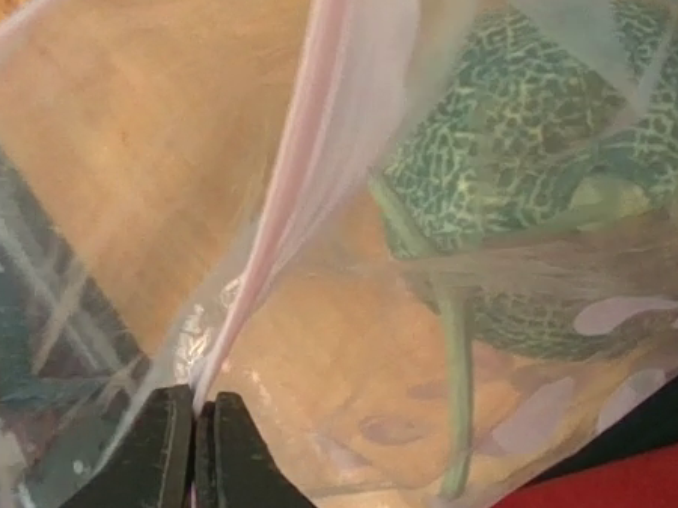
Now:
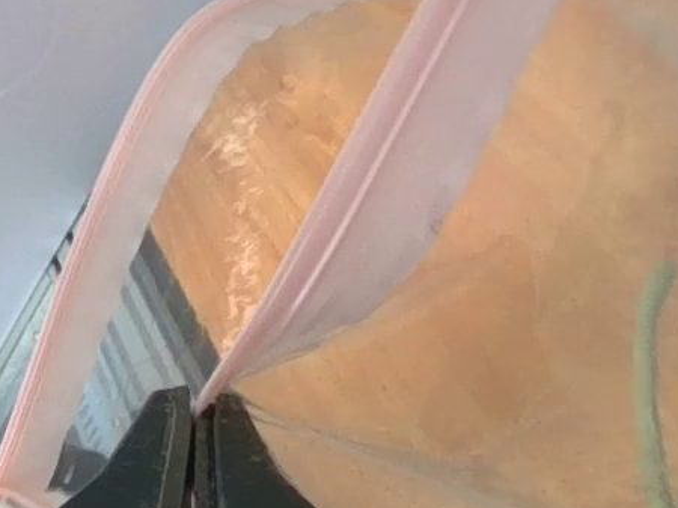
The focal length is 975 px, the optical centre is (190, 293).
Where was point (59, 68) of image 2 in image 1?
out of view
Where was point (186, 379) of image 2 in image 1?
[6, 222]
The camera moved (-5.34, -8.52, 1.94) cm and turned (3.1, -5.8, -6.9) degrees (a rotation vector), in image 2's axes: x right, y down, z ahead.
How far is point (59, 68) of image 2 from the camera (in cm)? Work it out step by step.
Match in image 1: out of view, so can't triangulate
Estimated depth ≈ 71.5 cm
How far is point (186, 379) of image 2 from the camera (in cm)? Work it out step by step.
Match in image 1: (6, 222)
Lens distortion: small
Corrected for the turn = (6, 222) rotated by (-3.1, 5.8, 6.9) degrees = (113, 260)
Disparity in y = 260 - 379 = -119 px
Pixels from centre = 260 - 293 = -33 px
Depth = (focal length · move down - pixels from centre · move ahead) / disparity = (975 · (-8.52) - (-33) · 1.94) / (-119) = (-8307 - (-64.02)) / (-119) = -8242.98 / (-119) = 69.3 cm
